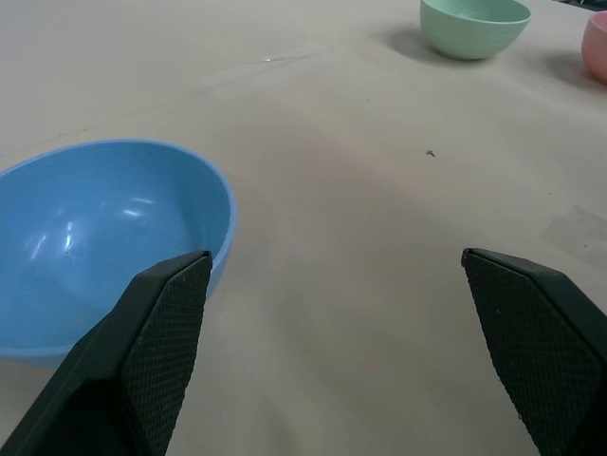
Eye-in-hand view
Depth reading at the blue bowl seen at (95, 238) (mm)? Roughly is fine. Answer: 217 millimeters
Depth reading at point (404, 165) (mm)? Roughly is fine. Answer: 305 millimeters
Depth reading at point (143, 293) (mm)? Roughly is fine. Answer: 71 millimeters
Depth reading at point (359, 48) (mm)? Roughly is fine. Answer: 460 millimeters
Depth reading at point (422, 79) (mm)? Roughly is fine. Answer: 411 millimeters
